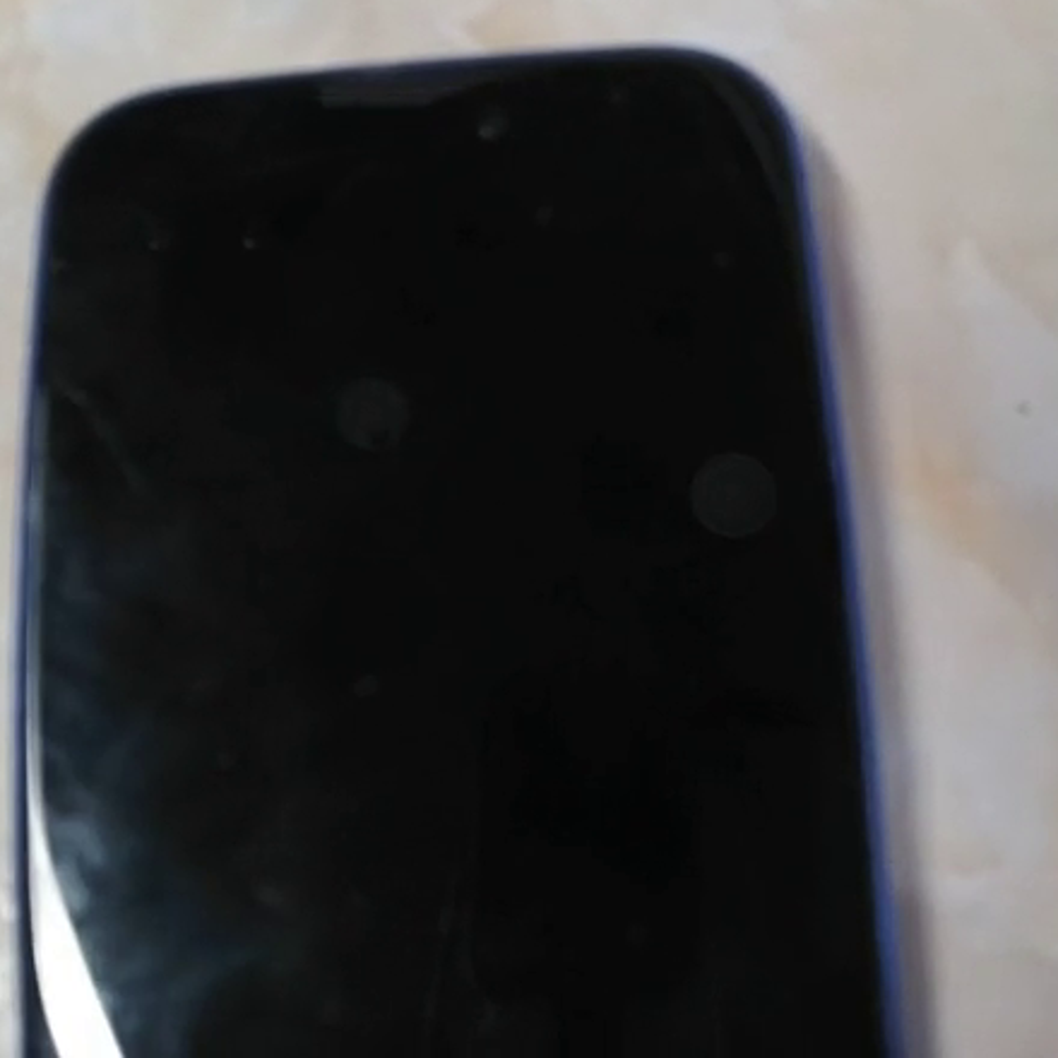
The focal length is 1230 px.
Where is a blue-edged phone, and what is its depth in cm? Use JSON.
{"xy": [443, 739], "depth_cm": 9.9}
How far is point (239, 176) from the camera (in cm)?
11.2
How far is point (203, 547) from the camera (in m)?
0.10
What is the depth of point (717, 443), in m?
0.11
